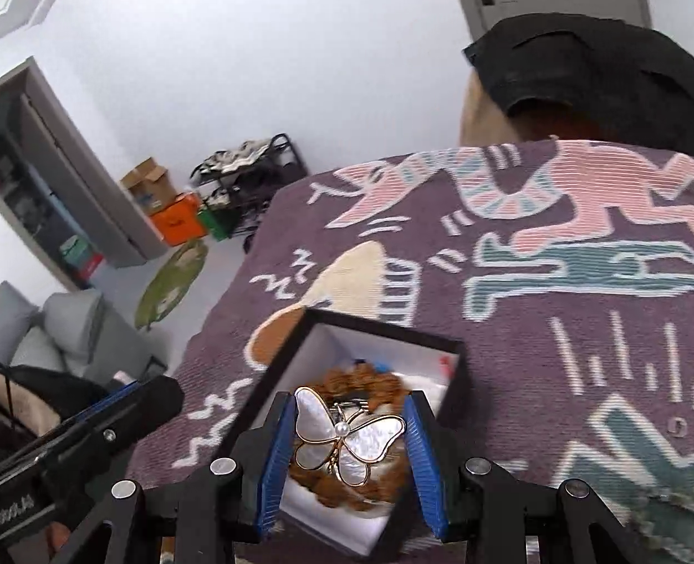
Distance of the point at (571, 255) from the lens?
That's 23.7 cm.

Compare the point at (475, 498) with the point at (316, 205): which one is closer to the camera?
I'd say the point at (475, 498).

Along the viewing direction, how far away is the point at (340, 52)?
About 131.7 cm from the camera.

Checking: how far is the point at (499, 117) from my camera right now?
Somewhere near 45.0 cm.

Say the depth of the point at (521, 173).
Approximately 31.5 cm.

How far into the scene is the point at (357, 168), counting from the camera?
40.3 cm or so.

